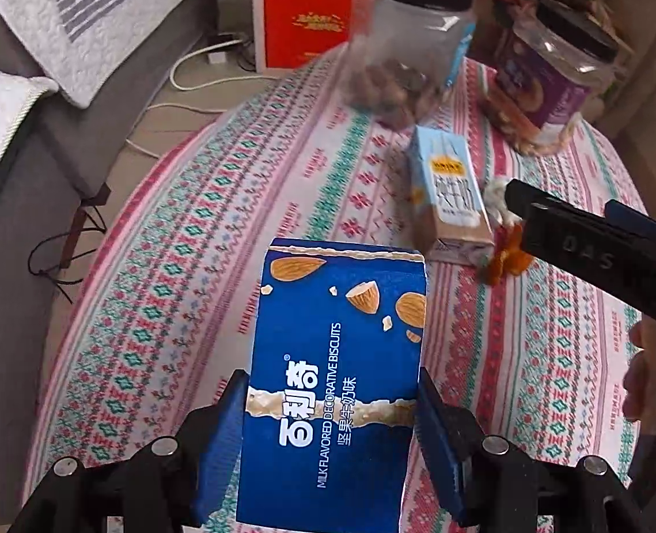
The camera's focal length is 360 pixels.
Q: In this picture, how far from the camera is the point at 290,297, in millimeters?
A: Close to 115 mm.
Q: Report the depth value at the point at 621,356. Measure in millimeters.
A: Looks like 235 mm.
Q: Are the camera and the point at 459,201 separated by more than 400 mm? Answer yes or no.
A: no
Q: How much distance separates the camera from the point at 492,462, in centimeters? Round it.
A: The depth is 6 cm.
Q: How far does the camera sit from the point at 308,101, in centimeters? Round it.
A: 36 cm.
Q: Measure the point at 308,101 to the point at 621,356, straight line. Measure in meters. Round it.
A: 0.41 m
